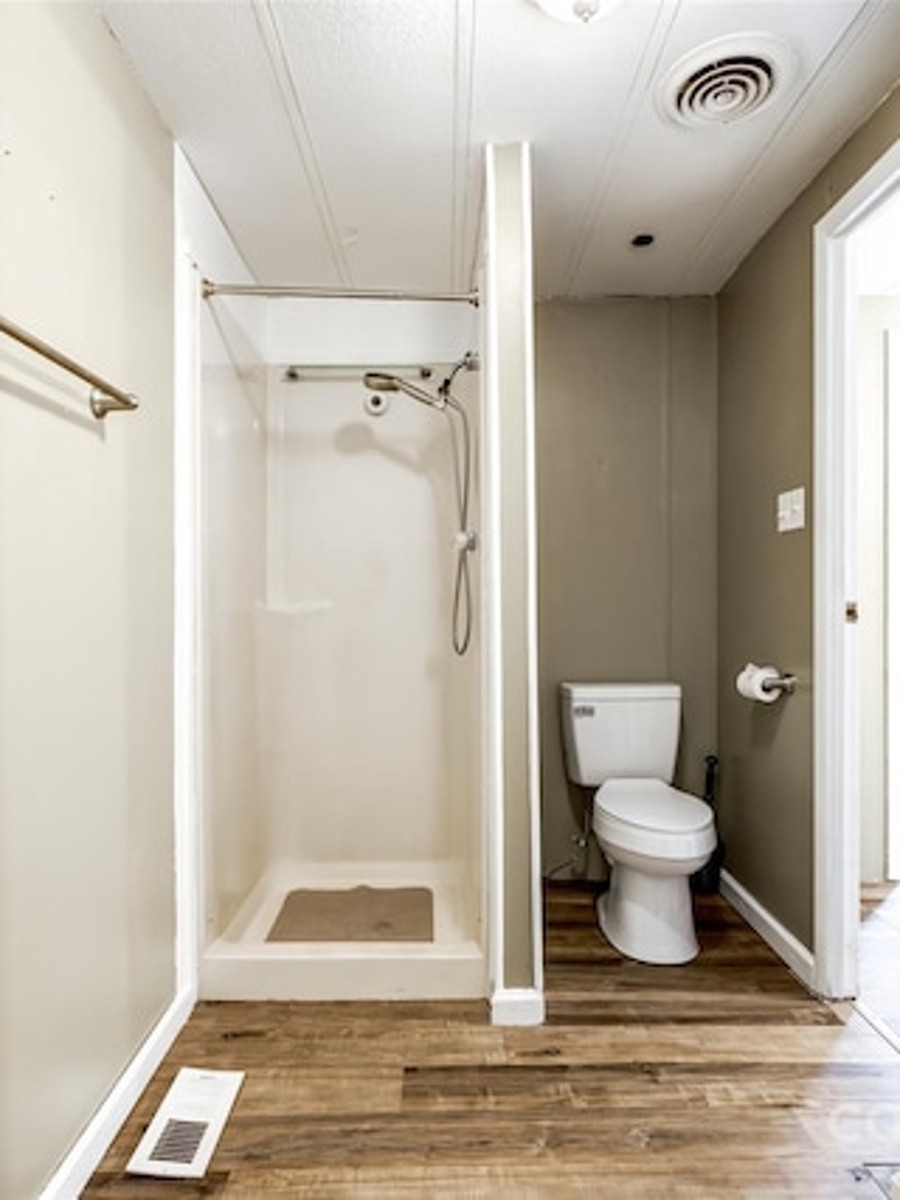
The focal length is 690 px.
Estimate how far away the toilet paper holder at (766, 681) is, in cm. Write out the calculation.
Opposite edges: (736, 678), (795, 690)
Physical size ≈ 18.3 cm
Size in the image = sqrt((795 - 736)^2 + (690 - 678)^2) = 60 px
Depth = focal length * physical size / size in the image = 690 * 18.3 / 60 = 210.4 cm
